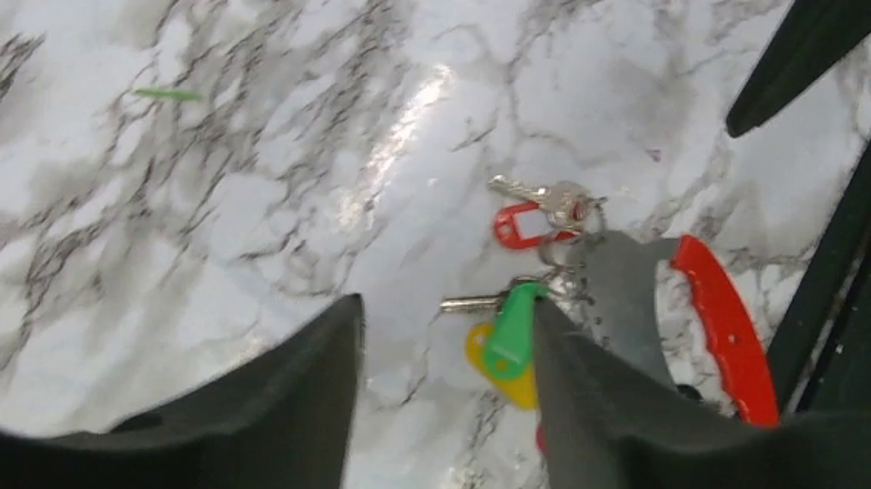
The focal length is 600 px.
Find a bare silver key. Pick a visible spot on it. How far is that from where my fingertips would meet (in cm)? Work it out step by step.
Where the fingertips would meet: at (446, 311), depth ~ 14.9 cm
Bare silver key: at (565, 200), depth ~ 30.9 cm
Ahead = object depth - fingertip depth = 30.9 - 14.9 = 16.0 cm
Right of the fingertips ~ 5.4 cm
Down from the fingertips ~ -3.6 cm
Straight-line distance = sqrt(ahead**2 + right**2 + down**2) = sqrt(16.0**2 + 5.4**2 + (-3.6)**2) = 17.3 cm
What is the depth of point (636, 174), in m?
0.32
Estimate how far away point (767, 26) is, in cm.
36.0
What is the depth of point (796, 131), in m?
0.35
